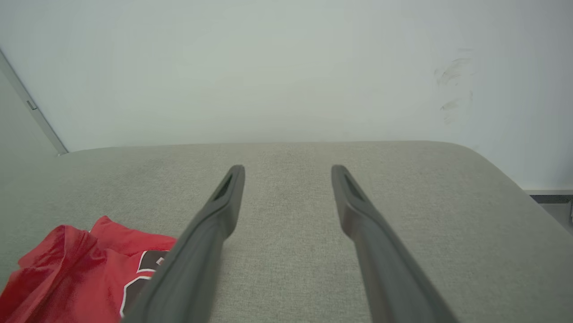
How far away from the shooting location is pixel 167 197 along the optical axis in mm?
368

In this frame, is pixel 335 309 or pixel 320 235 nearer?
pixel 335 309

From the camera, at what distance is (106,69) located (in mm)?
666

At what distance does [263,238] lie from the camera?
28.2cm

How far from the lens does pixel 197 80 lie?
2.131 feet

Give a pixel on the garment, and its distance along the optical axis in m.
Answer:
[76,274], 0.229 m

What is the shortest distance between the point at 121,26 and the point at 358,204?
810 millimetres

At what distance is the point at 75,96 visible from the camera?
732 mm

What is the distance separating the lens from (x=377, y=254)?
6.5 centimetres

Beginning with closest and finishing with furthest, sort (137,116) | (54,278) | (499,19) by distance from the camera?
(54,278) < (499,19) < (137,116)

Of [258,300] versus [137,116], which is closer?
[258,300]

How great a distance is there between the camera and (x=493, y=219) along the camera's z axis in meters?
0.29

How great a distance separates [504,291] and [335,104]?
52.4 centimetres

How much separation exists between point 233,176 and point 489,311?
0.933ft

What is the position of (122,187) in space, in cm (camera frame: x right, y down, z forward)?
(-31.0, 5.5, 40.5)

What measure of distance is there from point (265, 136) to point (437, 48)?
1.716 feet

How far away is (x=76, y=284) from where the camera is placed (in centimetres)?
22.2

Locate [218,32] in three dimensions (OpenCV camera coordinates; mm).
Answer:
(-179, -335, 575)
